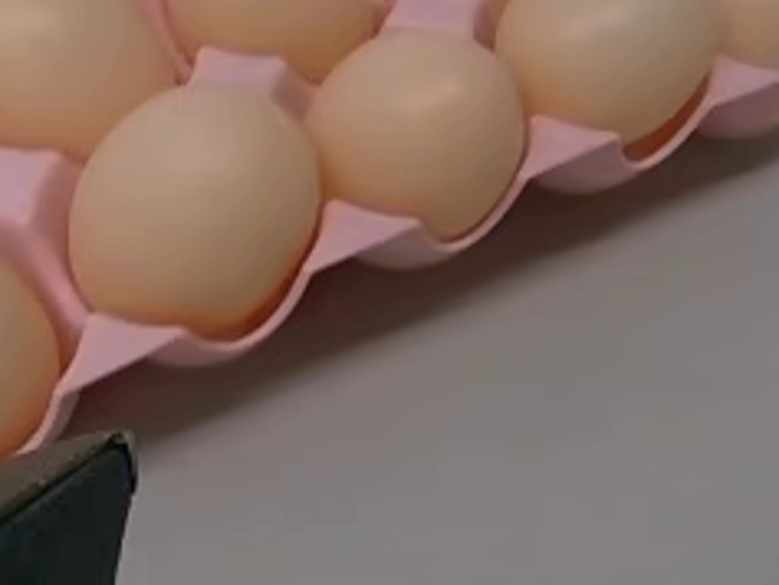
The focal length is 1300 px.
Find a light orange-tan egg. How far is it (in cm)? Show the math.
Pixel: (198, 195)
Opposite edges: (173, 325), (220, 86)
Size in the image = √((220 - 173)² + (325 - 86)²) = 244 px
Actual size ≈ 4.2 cm
Depth = focal length · actual size / size in the image = 1300 · 4.2 / 244 = 22.4 cm
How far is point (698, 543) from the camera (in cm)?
22.4
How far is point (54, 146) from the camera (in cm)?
23.3
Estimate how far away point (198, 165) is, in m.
0.211
